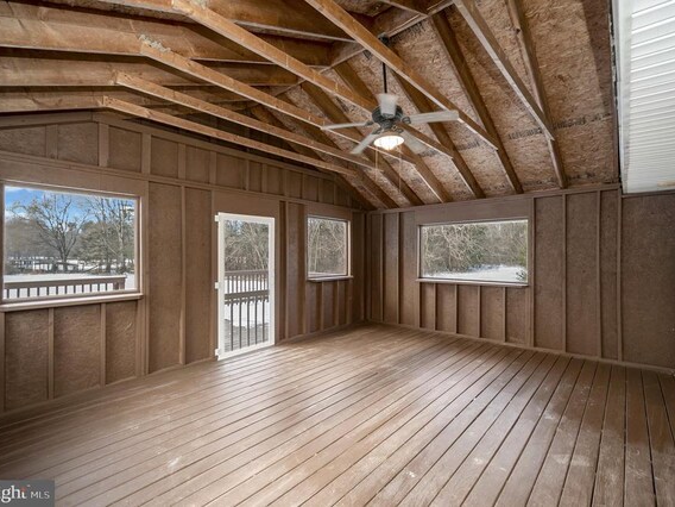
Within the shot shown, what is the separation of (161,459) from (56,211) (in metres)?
2.90

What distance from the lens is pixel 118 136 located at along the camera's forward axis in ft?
12.9

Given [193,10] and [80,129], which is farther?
[80,129]

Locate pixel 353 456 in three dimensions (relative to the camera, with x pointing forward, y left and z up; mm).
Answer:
(2446, -132, -1579)

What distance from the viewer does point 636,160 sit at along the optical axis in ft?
9.31

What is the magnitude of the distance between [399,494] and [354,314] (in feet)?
16.9

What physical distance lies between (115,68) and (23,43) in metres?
0.81

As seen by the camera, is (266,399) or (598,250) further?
(598,250)

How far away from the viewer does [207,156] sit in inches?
186

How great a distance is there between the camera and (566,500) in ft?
6.38

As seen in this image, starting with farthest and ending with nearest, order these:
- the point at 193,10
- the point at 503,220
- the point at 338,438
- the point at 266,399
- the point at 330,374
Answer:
the point at 503,220 → the point at 330,374 → the point at 266,399 → the point at 338,438 → the point at 193,10

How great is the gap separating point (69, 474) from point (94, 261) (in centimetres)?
233

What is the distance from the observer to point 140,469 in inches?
93.2

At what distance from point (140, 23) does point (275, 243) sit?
3436 mm

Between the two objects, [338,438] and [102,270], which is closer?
[338,438]

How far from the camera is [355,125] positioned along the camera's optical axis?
3.05 meters

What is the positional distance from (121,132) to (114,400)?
3081mm

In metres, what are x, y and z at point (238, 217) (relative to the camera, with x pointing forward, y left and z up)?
(5.07, 1.56, 0.58)

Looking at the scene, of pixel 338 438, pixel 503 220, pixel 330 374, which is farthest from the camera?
pixel 503 220

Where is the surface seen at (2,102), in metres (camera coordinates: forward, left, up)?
(2.88, 2.89, 1.31)

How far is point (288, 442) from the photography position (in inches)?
105

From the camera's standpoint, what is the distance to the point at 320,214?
20.8 feet

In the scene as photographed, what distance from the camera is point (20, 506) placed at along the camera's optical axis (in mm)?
2145
